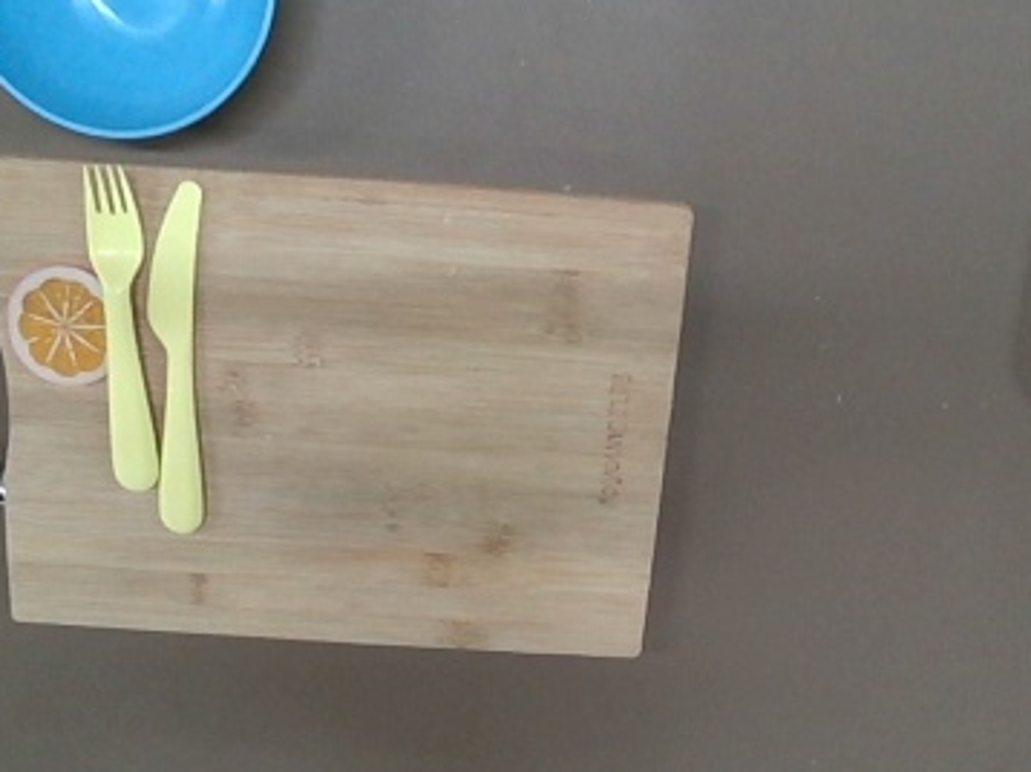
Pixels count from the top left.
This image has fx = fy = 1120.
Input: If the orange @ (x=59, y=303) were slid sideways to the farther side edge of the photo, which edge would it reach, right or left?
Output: Right.
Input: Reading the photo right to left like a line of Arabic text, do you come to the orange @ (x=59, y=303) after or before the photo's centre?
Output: After.
